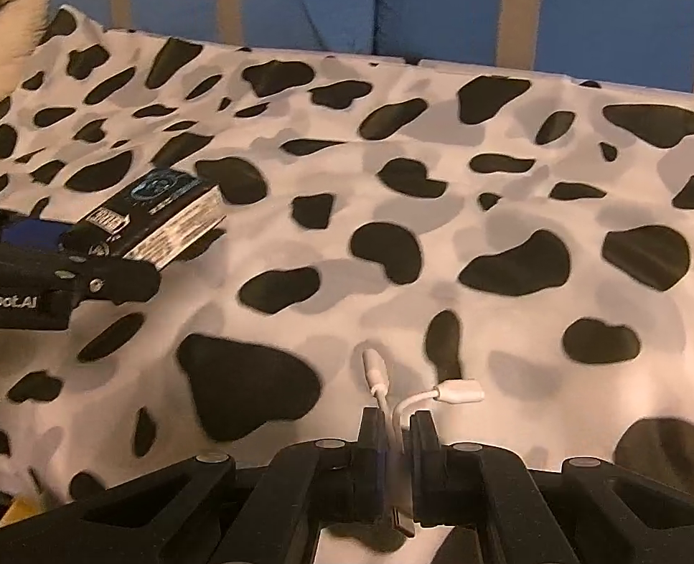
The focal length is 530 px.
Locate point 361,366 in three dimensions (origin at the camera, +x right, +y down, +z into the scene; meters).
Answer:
(0.009, 0.052, 0.330)

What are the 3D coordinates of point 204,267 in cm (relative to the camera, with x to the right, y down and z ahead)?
(-11.1, -1.2, 41.0)

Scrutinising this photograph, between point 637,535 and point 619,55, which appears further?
point 619,55

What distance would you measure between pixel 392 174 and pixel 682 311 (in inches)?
11.03

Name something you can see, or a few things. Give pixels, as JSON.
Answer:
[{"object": "folded white cable", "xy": [458, 392]}]

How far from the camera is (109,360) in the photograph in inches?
13.89

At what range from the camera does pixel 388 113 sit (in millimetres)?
558

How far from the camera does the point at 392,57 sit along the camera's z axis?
631 millimetres

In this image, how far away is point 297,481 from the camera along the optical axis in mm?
82

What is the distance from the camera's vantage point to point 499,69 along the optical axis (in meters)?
0.556

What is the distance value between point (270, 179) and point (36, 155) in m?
0.368

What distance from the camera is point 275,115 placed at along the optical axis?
559 mm

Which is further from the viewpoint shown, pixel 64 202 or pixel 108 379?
pixel 64 202

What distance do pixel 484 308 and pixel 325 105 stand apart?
13.01 inches

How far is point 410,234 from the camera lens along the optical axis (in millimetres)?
420

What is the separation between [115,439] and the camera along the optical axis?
31.6 cm

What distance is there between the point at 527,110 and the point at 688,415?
366 millimetres

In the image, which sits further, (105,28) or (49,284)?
(105,28)
